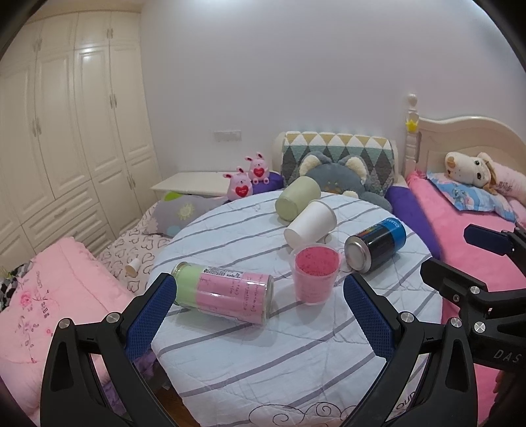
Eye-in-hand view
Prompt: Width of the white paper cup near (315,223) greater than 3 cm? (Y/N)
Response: Y

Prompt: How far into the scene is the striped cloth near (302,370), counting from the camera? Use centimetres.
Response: 17.6

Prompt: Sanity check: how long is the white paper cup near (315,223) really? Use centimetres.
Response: 10.3

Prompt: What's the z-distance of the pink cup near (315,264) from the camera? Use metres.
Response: 0.264

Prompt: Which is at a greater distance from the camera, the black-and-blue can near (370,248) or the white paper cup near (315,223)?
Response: white paper cup

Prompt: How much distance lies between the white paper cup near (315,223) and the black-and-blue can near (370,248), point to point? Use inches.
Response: 4.5

